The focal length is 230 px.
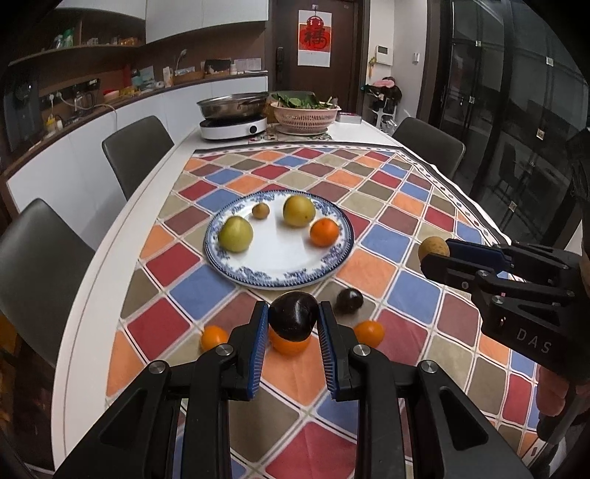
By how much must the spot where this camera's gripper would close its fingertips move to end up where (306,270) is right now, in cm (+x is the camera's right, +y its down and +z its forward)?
(1.8, -1.0, 14.8)

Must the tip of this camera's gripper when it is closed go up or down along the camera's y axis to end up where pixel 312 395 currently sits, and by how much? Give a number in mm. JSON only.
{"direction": "down", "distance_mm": 102}

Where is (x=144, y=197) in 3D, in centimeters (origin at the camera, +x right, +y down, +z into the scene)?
(-34.3, -12.2, 43.5)

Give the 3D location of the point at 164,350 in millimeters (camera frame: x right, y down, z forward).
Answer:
(-142, 111, 204)

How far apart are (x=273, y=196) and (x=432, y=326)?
1.073 feet

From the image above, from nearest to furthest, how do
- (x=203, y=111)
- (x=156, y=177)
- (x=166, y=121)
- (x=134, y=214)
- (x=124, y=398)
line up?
(x=124, y=398) < (x=134, y=214) < (x=156, y=177) < (x=203, y=111) < (x=166, y=121)

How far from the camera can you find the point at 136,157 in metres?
0.64

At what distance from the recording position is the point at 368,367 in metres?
0.07

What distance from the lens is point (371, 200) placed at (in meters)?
0.42

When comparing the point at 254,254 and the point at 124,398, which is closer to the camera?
the point at 124,398

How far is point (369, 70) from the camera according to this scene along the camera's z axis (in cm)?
162.8

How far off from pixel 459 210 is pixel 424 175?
17.2 centimetres

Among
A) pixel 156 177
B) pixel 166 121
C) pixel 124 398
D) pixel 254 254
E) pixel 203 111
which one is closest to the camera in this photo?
pixel 124 398

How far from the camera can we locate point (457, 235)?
13.86 inches

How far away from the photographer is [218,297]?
0.26 m

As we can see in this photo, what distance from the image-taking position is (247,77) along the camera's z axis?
1402 millimetres

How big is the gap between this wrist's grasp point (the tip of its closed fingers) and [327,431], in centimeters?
13.5

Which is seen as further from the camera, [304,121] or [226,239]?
[304,121]

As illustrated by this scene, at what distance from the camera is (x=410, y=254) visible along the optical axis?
31.6 cm

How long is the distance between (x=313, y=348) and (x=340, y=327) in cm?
13.9

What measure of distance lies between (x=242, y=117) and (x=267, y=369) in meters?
0.73

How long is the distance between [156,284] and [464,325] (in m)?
0.42

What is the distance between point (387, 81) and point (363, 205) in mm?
2092

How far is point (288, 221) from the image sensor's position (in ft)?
1.11

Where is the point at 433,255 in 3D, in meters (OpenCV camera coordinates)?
(0.095, 0.003, 0.133)

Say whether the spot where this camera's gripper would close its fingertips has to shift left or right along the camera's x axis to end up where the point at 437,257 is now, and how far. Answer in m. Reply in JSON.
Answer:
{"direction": "right", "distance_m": 0.096}
